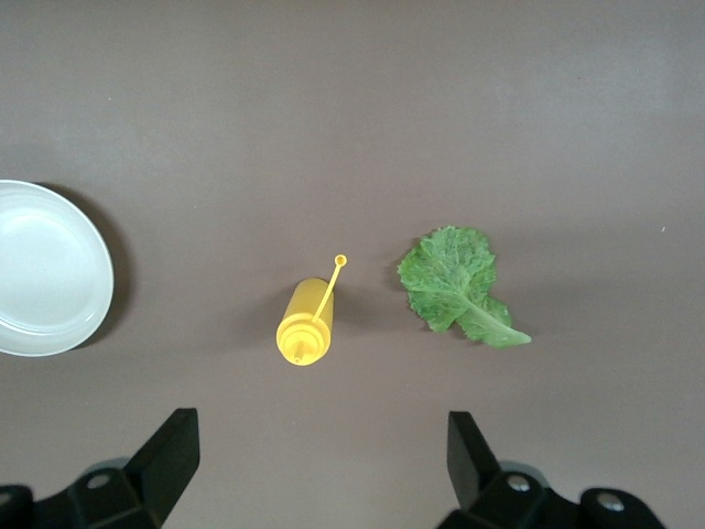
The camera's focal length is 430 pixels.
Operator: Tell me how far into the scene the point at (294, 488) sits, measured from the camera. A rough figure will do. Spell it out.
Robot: fifty-six centimetres
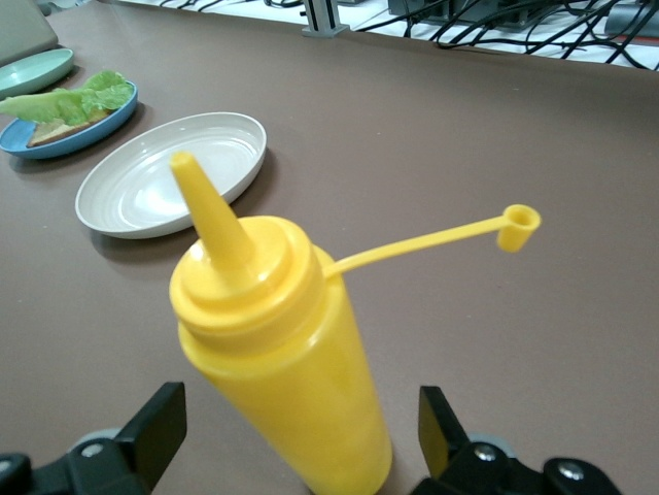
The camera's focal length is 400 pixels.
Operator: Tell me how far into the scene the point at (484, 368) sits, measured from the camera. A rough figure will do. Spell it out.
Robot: twenty-two centimetres
